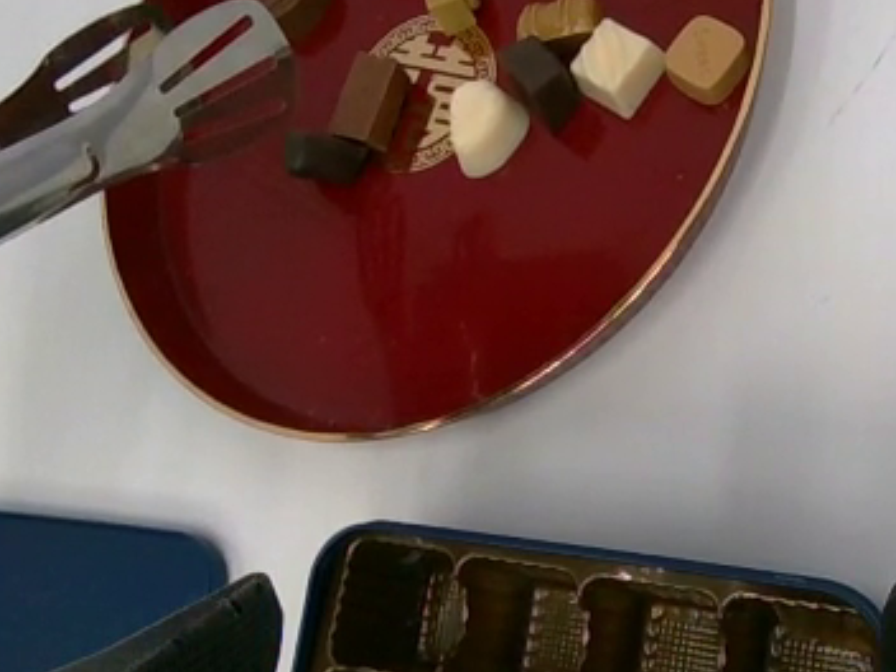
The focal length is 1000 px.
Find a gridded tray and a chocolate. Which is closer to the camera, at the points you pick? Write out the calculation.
Gridded tray: at (591, 556), depth ≈ 28.7 cm
Chocolate: at (484, 128), depth ≈ 37.4 cm
Compare the depths: 28.7 < 37.4
Answer: gridded tray
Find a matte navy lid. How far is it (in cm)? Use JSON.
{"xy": [34, 599], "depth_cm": 44.8}
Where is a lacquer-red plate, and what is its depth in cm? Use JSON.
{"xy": [416, 332], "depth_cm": 38.7}
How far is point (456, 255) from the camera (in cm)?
38.7
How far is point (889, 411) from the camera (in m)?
0.316
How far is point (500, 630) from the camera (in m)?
0.333
